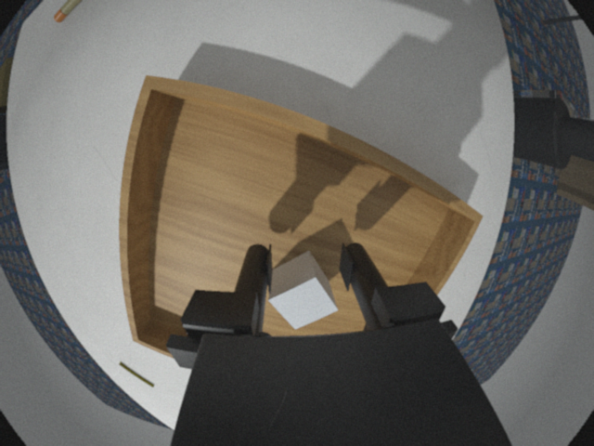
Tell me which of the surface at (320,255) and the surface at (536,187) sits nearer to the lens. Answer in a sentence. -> That would be the surface at (320,255).
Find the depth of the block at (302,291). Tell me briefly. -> 11.5 cm from the camera.
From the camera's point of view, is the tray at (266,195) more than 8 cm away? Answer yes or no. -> Yes
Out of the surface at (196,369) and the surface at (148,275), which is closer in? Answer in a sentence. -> The surface at (196,369) is nearer the lens.
